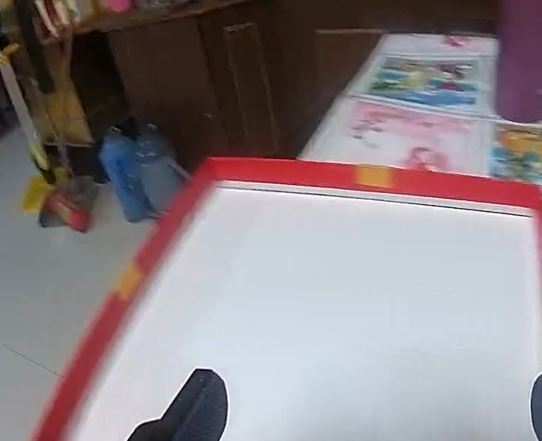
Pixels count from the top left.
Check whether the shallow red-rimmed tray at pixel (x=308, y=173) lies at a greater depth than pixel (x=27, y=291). Nope
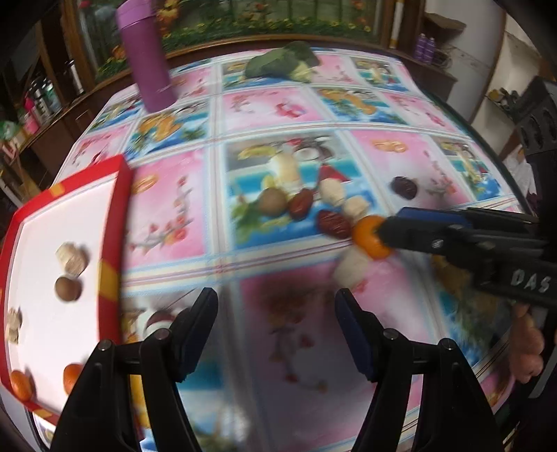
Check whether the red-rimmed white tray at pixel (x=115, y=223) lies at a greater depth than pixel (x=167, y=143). Nope
